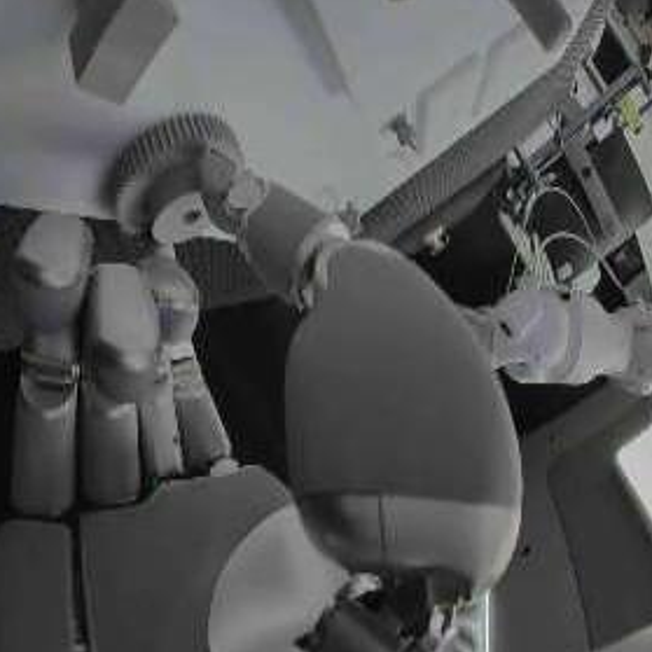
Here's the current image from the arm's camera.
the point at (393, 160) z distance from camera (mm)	274
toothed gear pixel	(164, 176)
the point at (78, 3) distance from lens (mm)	42
